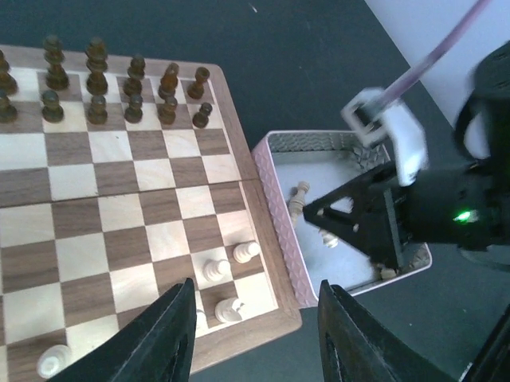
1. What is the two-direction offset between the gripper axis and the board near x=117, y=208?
Left by 11.0 cm; down by 4.5 cm.
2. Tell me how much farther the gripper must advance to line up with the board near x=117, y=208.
14.0 cm.
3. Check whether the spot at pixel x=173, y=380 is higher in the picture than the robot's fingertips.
No.
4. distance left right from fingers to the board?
Left by 11.0 cm.
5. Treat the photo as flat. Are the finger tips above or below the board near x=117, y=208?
Below.
